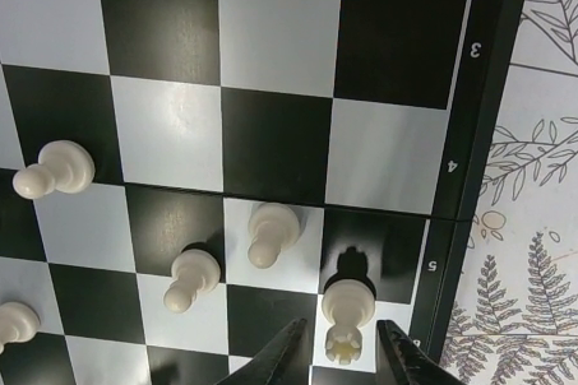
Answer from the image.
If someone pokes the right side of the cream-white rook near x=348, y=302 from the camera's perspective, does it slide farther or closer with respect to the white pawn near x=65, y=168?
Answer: closer
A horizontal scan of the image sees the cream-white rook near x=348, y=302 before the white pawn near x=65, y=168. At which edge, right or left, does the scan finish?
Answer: left
